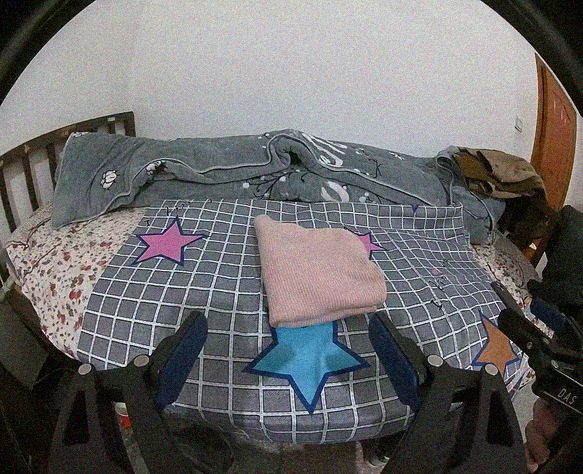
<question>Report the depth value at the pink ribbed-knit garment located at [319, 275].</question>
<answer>13.1 in or so.</answer>
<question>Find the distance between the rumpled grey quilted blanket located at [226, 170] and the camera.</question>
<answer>Estimated at 24.1 in.</answer>
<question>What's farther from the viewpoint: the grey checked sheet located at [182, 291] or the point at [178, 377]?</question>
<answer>The grey checked sheet located at [182, 291] sits farther back.</answer>
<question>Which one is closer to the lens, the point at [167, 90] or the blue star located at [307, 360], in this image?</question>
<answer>The blue star located at [307, 360], I think.</answer>
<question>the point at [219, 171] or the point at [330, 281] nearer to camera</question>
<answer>The point at [330, 281] is in front.</answer>
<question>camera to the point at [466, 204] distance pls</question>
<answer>I'd say 23.2 in.</answer>
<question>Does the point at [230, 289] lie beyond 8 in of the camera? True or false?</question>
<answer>true</answer>
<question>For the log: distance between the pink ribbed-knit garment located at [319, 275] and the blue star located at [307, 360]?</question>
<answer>Straight line: 4.9 in.</answer>
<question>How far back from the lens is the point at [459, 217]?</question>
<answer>The camera is 23.4 in from the point at [459, 217].</answer>
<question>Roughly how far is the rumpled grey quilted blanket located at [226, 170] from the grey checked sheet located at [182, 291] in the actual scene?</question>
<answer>approx 16.1 in</answer>
